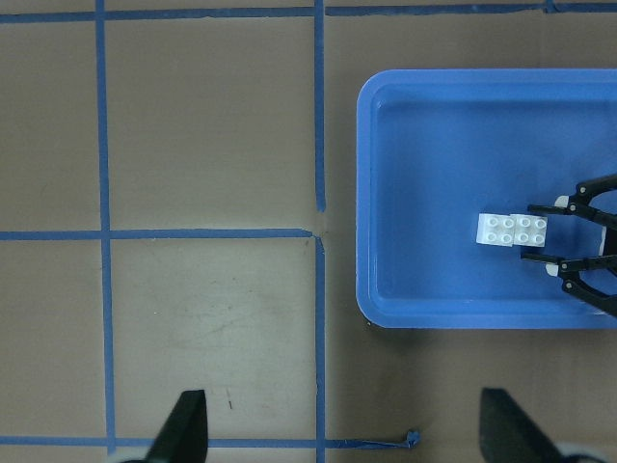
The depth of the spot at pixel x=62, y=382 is 51 cm.
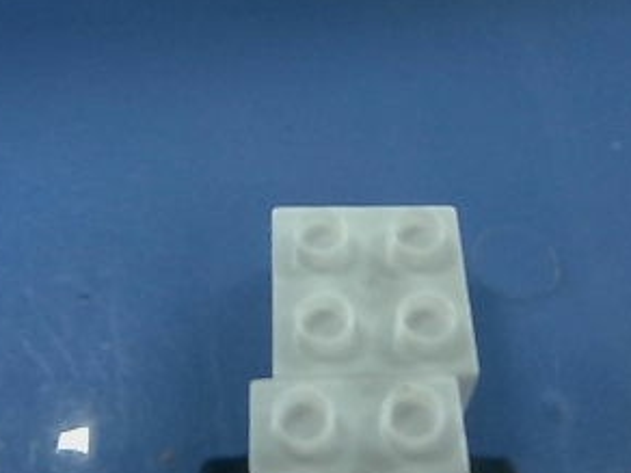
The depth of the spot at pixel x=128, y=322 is 18 cm.
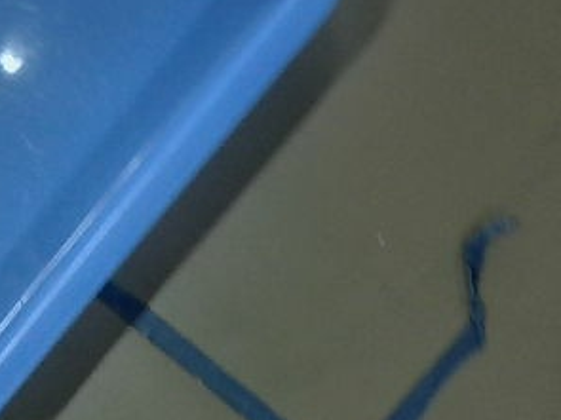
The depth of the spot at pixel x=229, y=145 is 34 cm.
